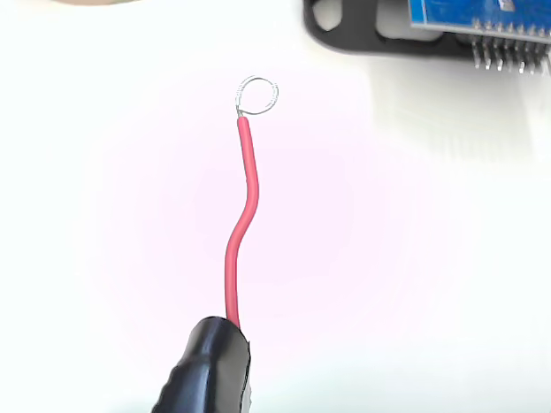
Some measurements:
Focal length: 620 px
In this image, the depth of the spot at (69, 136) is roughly 322 mm.
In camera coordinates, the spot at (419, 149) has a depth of 300 mm.
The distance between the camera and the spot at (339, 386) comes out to 251 mm.
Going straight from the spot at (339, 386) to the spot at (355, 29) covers 192 mm.
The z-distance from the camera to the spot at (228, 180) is 300 mm.
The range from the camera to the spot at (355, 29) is 326 mm.
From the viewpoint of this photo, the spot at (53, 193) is 306 mm away.
